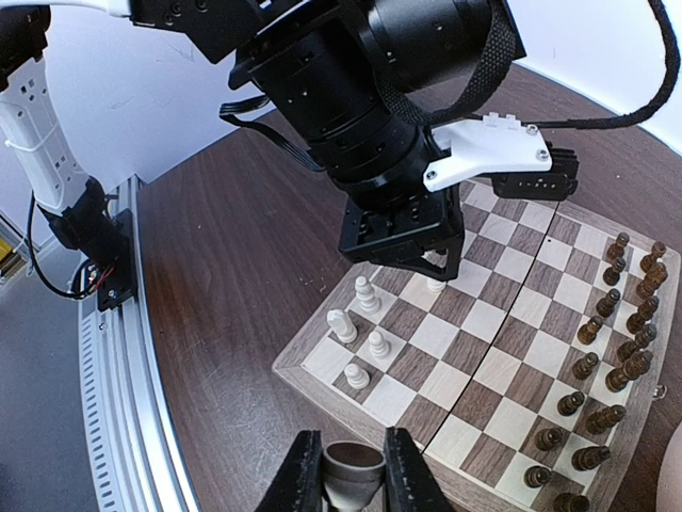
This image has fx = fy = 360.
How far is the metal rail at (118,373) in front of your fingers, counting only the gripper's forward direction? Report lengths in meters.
0.199 m in the pointing direction.
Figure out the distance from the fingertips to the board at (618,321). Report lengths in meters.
Around 0.263 m to the board at (618,321).
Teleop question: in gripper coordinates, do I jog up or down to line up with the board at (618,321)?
In the gripper's own frame, pointing straight at the board at (618,321) requires the gripper to move down.
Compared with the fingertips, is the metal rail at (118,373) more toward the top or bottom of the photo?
The metal rail at (118,373) is nearer the top of the photo than the fingertips.
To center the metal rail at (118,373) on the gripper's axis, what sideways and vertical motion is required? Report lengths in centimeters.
Go 26.7 cm to the left and 18.1 cm down.
